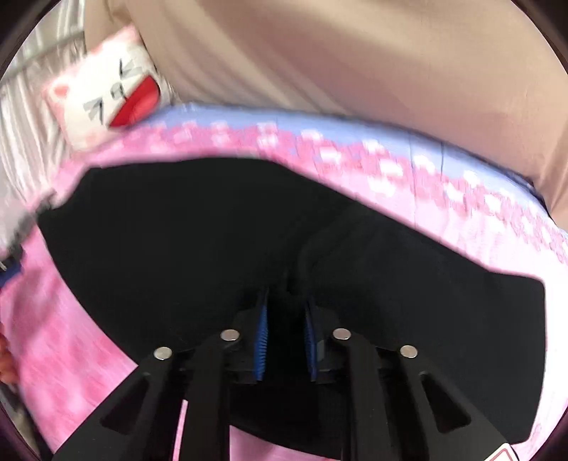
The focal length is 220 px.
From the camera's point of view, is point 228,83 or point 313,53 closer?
point 313,53

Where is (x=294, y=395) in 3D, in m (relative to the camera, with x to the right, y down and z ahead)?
(0.005, 0.089, 0.100)

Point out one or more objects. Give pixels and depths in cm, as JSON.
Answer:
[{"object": "pants", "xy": [220, 231], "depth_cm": 18.2}]

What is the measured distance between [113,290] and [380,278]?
22.1 centimetres

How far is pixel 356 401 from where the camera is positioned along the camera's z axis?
4.7 centimetres

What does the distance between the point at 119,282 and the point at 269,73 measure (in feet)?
1.366

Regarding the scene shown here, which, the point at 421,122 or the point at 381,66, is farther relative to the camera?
the point at 421,122

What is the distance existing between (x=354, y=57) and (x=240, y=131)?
0.748ft

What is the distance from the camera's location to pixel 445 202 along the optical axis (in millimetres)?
219

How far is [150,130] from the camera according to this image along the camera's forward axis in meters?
0.412

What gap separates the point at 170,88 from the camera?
1.460ft

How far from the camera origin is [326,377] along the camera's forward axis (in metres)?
0.068

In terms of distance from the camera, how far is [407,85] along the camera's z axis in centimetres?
23.7

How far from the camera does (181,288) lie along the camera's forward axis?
0.149 meters

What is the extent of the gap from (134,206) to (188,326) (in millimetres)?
166

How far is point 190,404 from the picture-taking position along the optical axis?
4.4cm

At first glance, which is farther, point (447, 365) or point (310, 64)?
point (310, 64)

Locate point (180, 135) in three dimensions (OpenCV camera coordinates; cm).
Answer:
(-20.5, -19.9, 35.9)
